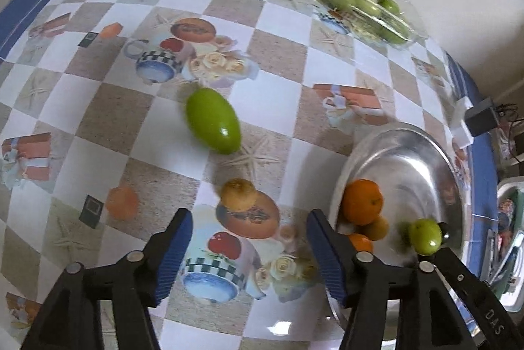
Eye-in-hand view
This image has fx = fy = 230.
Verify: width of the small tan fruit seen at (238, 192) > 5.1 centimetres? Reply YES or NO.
NO

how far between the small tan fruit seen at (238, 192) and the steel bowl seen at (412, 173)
21.3 centimetres

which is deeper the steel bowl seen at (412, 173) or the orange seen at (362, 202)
the steel bowl

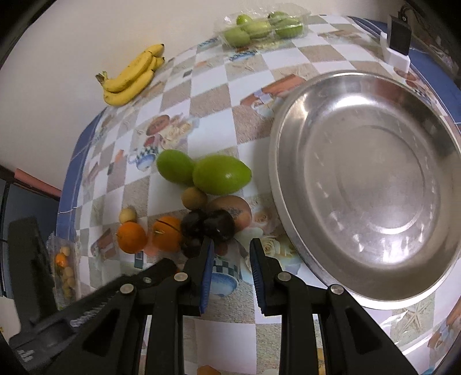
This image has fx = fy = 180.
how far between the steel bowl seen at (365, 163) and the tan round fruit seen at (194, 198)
17.2 centimetres

